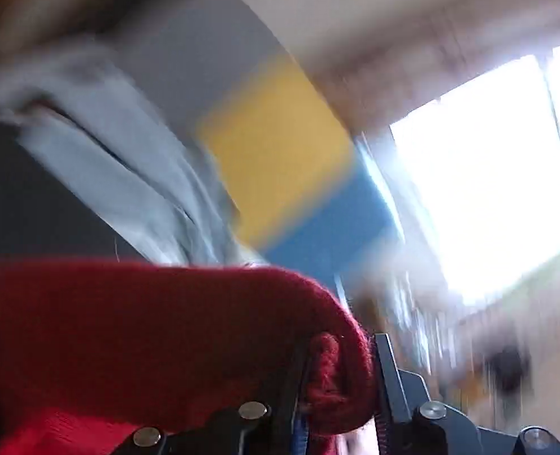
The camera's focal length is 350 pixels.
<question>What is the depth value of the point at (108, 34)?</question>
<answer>83.7 cm</answer>
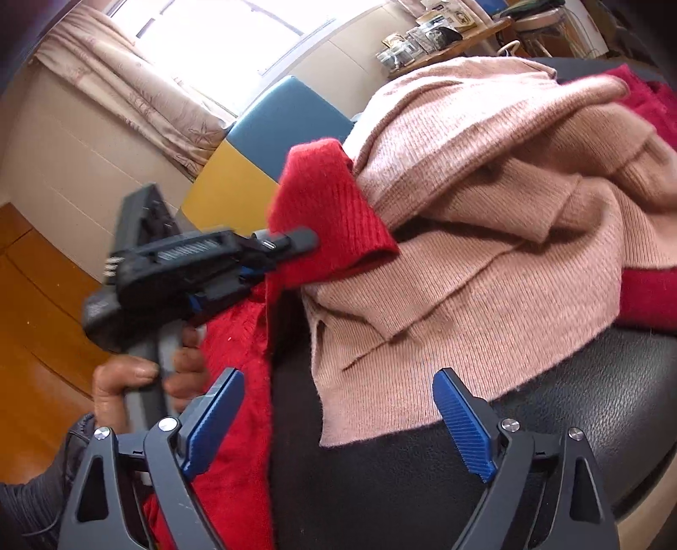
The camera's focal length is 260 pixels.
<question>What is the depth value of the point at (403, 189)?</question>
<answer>15.4 cm</answer>
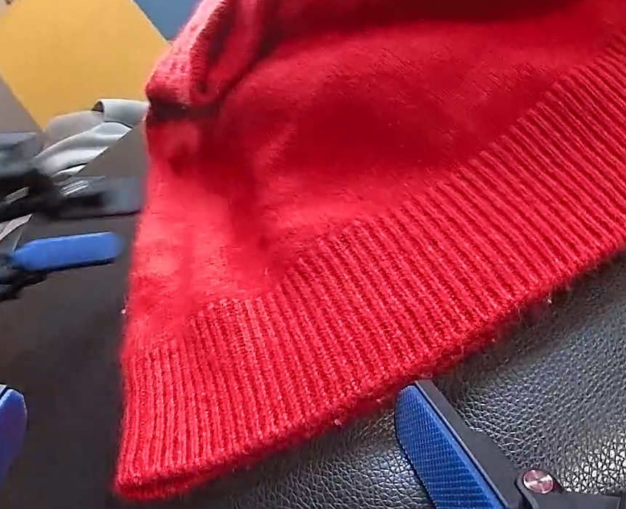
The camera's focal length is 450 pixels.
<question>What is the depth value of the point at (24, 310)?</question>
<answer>30.5 cm</answer>
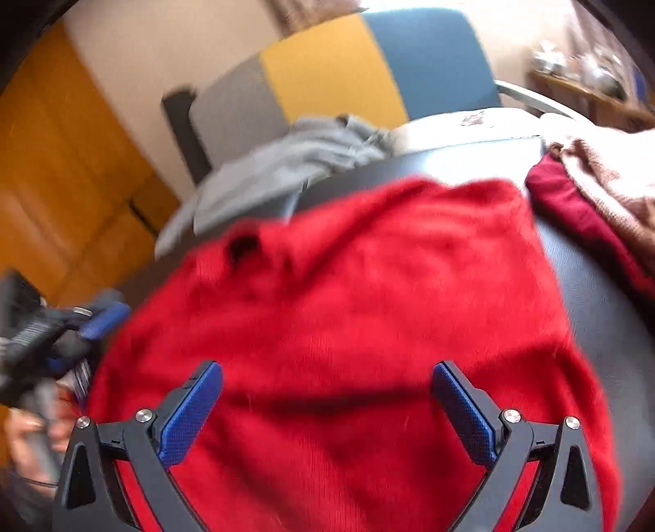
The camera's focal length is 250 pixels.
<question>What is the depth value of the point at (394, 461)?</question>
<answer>9.9 cm</answer>
